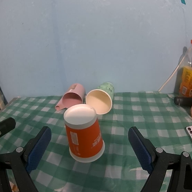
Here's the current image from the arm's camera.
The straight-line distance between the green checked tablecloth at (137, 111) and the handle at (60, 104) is 11 inches.
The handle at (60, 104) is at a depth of 15 inches.
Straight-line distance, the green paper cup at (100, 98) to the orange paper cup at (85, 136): 9 inches.
